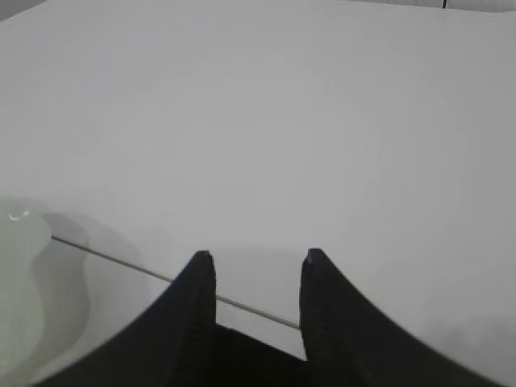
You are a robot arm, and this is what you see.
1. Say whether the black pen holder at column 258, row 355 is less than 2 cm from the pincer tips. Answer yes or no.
No
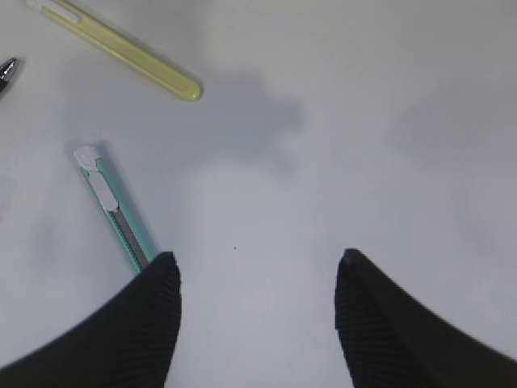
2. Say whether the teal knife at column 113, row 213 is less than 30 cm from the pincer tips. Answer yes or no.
Yes
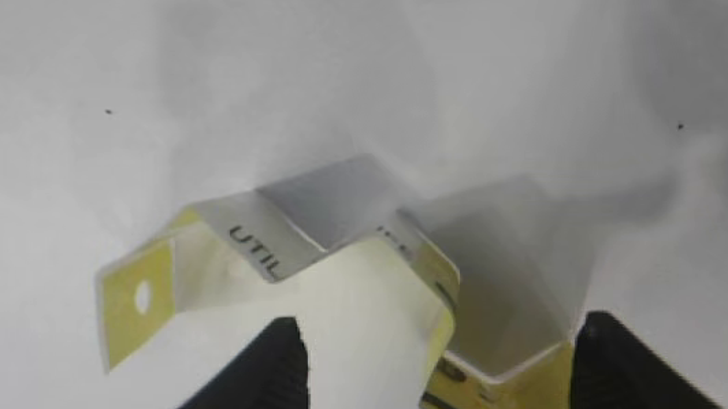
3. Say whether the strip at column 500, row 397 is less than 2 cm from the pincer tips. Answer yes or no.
No
